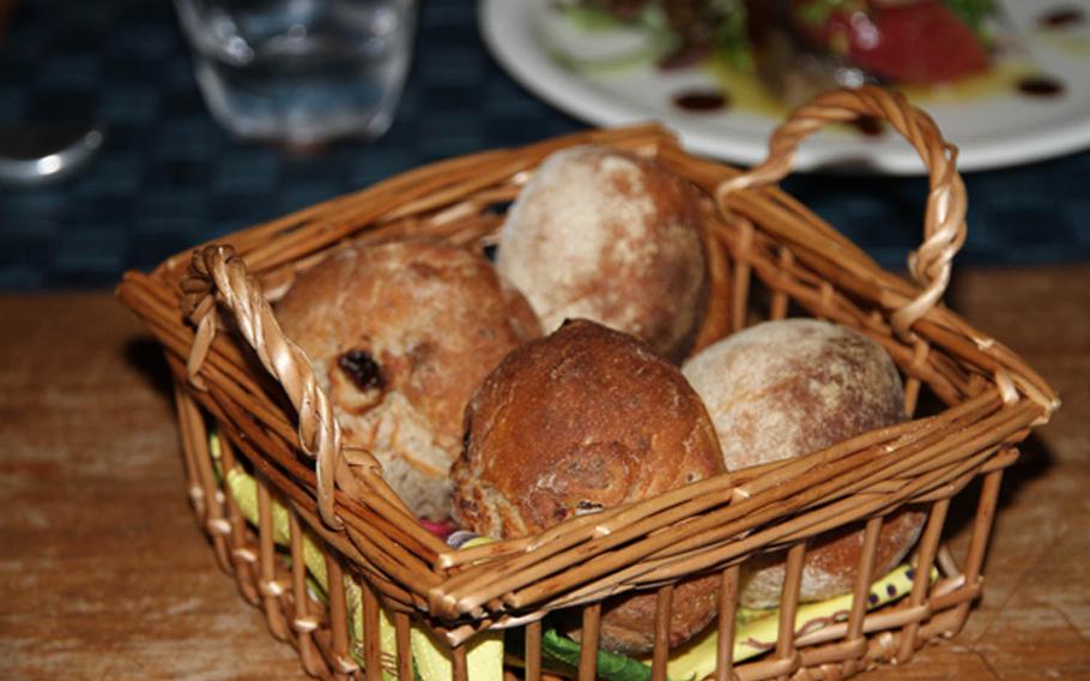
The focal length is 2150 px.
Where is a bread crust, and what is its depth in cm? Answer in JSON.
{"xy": [586, 452], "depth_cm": 56.7}
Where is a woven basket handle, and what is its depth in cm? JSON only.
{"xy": [274, 357], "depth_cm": 53.4}
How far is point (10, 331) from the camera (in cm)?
79.5
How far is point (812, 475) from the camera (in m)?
0.555
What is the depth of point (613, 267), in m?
0.657
